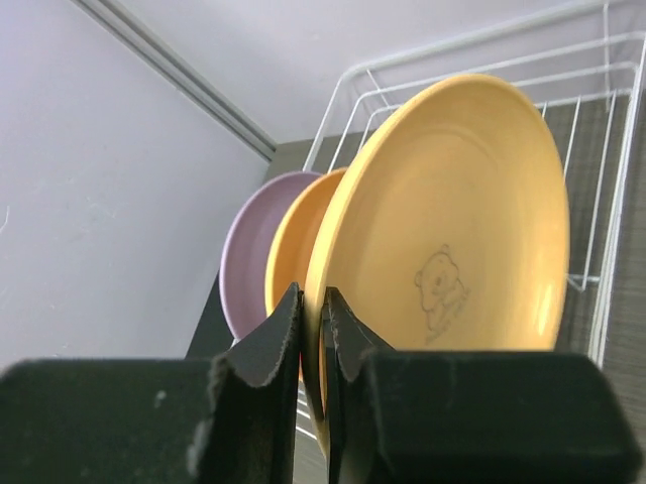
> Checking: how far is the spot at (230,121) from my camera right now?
About 66.9 cm from the camera.
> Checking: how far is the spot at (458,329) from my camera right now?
About 20.7 cm from the camera.
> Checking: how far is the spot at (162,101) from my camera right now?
About 59.6 cm from the camera.
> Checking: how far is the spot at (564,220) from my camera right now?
About 22.6 cm from the camera.
